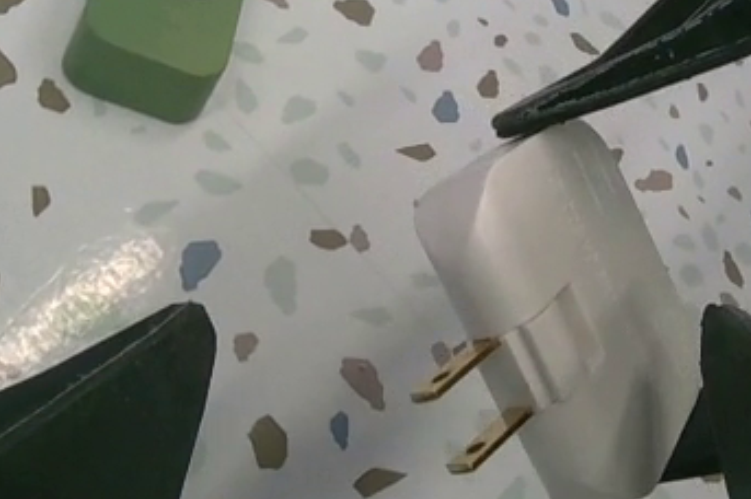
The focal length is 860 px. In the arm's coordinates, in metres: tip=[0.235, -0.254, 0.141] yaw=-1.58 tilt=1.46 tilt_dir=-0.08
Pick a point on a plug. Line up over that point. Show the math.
Plug: at (581, 346)
Going straight down, the gripper lands at: (453, 320)
Error right in the picture ≈ 0.018 m
Error up in the picture ≈ -0.005 m
Picture right, in the arm's axes = (cos(yaw), sin(yaw)) = (cos(-1.58), sin(-1.58)) = (-0.009, -1.000)
Picture up, in the arm's axes = (-sin(yaw), cos(yaw)) = (1.000, -0.009)
Move = error right * picture right + error up * picture up = 0.018 * (-0.009, -1.000) + (-0.005) * (1.000, -0.009) = (-0.005, -0.018) m
New position = tip + move = (0.235, -0.254) + (-0.005, -0.018) = (0.230, -0.272) m
Length of the move = sqrt((-0.005)^2 + (-0.018)^2) = 0.019 m
Lined up before the move (within 0.02 m)? 0.019 < 0.02, so yes
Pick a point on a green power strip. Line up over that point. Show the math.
Green power strip: at (152, 42)
Going straight down, the gripper lands at: (453, 320)
Error right in the picture ≈ -0.051 m
Error up in the picture ≈ 0.122 m
Picture right, in the arm's axes = (cos(yaw), sin(yaw)) = (cos(-1.58), sin(-1.58)) = (-0.009, -1.000)
Picture up, in the arm's axes = (-sin(yaw), cos(yaw)) = (1.000, -0.009)
Move = error right * picture right + error up * picture up = -0.051 * (-0.009, -1.000) + 0.122 * (1.000, -0.009) = (0.122, 0.050) m
New position = tip + move = (0.235, -0.254) + (0.122, 0.050) = (0.357, -0.204) m
Length of the move = sqrt(0.122^2 + 0.050^2) = 0.132 m
Lined up before the move (within 0.02 m)? 0.132 >= 0.02, so no
